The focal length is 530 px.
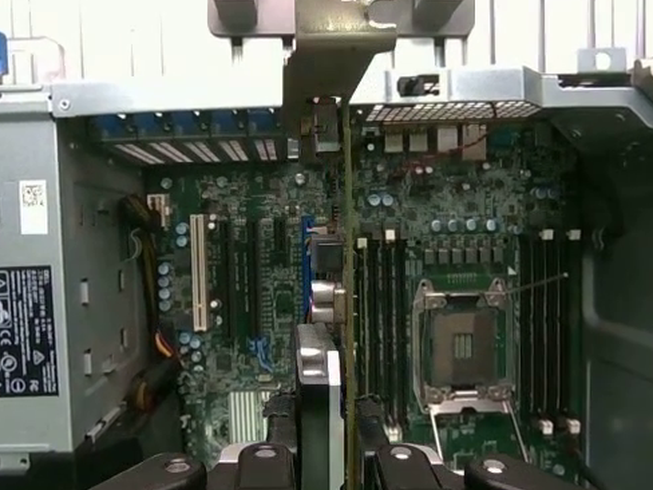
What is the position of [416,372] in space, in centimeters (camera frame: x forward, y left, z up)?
(40.3, -6.8, -9.7)

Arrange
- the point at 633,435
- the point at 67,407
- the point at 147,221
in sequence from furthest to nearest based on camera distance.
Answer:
1. the point at 633,435
2. the point at 147,221
3. the point at 67,407

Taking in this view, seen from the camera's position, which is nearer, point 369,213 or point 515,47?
point 369,213

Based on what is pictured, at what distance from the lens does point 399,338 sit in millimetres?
401

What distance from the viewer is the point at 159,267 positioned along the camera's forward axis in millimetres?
385

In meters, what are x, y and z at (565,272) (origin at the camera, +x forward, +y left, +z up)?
(0.408, -0.180, -0.021)

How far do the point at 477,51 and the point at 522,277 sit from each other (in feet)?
0.592

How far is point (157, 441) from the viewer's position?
1.041ft

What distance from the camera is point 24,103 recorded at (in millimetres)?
239

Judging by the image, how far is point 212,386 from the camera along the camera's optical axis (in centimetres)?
39.3

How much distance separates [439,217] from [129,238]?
225 mm

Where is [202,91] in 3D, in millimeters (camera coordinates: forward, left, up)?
(244, 58, 72)

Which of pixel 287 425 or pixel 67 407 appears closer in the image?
pixel 287 425

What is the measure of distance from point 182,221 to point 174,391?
12.4 centimetres

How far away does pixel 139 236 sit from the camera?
354mm

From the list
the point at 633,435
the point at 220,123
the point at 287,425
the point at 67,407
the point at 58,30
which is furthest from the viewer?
the point at 58,30

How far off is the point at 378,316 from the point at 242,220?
125 millimetres

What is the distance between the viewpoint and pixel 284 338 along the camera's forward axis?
397mm

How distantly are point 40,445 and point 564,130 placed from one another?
355 mm

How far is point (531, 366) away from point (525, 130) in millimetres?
177

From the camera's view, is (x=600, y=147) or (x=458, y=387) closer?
(x=600, y=147)

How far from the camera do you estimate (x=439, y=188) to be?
403 millimetres

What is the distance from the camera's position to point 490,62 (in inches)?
16.71
